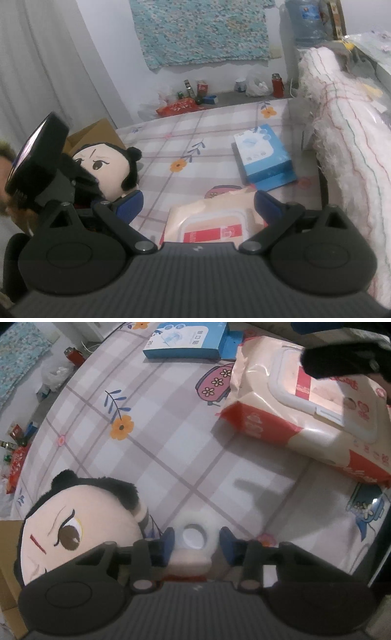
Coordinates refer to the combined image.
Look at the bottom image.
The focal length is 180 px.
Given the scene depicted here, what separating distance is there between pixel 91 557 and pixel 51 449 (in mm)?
286

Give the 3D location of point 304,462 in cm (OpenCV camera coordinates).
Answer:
(10.8, -2.8, 16.0)

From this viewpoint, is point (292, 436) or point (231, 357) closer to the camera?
point (292, 436)

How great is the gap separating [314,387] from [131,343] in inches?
11.33

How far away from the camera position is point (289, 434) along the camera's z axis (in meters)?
0.133

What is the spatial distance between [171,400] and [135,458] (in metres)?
0.083

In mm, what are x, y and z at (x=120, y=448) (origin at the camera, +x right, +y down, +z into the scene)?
(-97, -51, 214)

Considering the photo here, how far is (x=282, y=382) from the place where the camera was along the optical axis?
0.407 feet

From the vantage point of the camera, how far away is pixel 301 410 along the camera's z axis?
12.1 cm

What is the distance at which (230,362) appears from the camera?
7.54 inches

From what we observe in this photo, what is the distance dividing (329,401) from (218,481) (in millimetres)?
132

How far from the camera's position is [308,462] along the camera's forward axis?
15.9 cm

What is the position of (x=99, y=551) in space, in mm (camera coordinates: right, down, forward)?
(-50, 32, 83)

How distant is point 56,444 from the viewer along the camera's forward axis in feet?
0.797

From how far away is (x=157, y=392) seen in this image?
210 millimetres

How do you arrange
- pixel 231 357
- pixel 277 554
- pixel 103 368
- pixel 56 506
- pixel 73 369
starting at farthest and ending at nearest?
1. pixel 73 369
2. pixel 103 368
3. pixel 231 357
4. pixel 56 506
5. pixel 277 554

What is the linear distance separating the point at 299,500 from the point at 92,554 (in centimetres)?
17.4

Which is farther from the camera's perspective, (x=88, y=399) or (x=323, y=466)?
(x=88, y=399)

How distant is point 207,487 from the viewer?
18.3 centimetres

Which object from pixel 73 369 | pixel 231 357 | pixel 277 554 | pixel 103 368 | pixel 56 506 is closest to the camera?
pixel 277 554

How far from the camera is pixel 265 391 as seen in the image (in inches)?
5.05

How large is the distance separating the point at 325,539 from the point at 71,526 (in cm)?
22.8

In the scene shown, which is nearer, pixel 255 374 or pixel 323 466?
pixel 255 374
